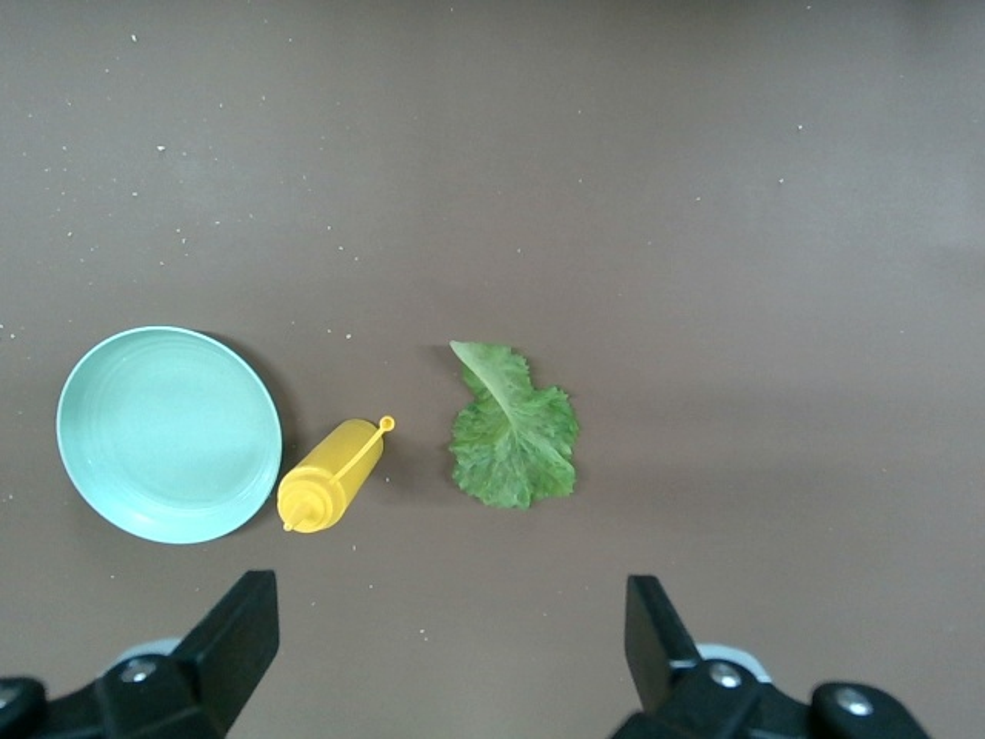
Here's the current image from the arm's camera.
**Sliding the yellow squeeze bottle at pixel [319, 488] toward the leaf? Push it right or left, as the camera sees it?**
right

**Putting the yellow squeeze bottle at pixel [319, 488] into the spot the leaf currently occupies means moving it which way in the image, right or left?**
right

